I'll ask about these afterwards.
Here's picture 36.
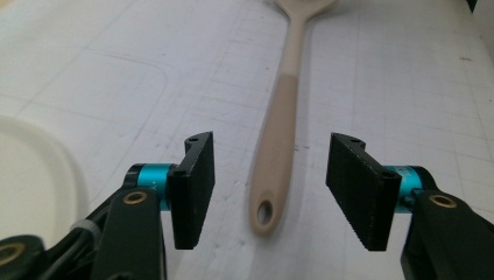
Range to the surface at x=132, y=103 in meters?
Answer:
Roughly 0.207 m.
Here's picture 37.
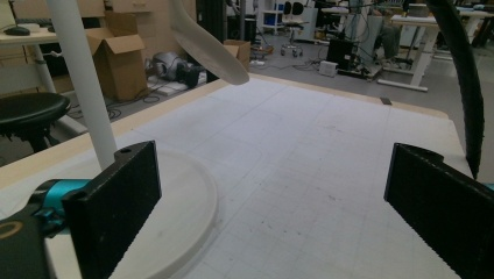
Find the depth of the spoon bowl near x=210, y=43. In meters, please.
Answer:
Roughly 0.247 m.
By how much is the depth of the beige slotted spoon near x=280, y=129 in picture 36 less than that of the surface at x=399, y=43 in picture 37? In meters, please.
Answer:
3.325 m.
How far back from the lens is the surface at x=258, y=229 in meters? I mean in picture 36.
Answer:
Roughly 0.143 m.
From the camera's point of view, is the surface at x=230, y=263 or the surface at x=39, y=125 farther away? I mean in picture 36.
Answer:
The surface at x=39, y=125.
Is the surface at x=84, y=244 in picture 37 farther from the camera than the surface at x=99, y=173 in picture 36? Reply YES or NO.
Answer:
NO.
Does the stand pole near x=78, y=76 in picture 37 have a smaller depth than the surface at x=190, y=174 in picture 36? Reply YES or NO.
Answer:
NO.
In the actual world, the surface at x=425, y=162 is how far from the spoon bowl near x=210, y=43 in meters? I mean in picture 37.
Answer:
Roughly 0.219 m.
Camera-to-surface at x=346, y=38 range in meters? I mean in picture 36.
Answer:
Roughly 0.259 m.
